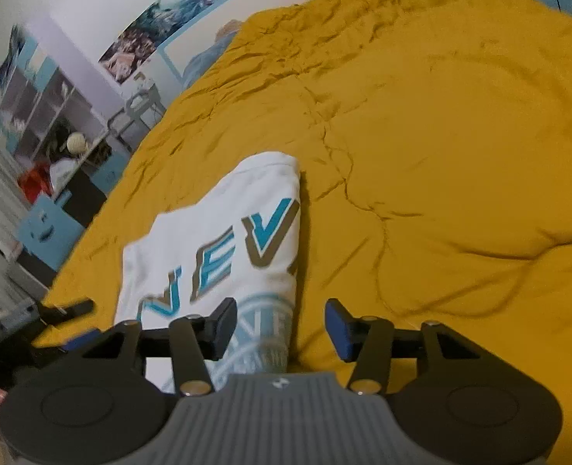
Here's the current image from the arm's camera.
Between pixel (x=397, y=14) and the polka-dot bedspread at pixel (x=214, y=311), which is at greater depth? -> no polka-dot bedspread in view
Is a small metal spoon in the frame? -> no
